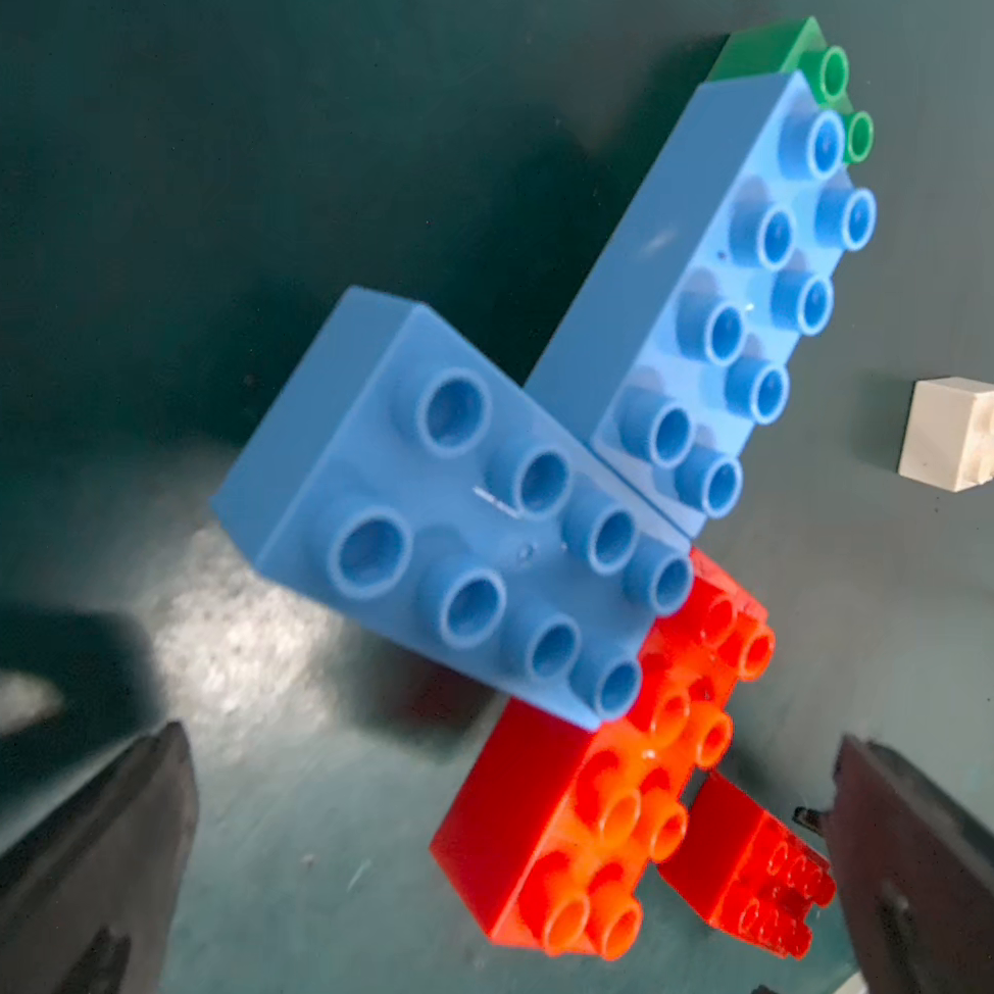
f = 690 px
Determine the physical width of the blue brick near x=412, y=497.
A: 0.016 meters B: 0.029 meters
B
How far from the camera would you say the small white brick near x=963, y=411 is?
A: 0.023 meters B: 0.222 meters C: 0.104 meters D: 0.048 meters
B
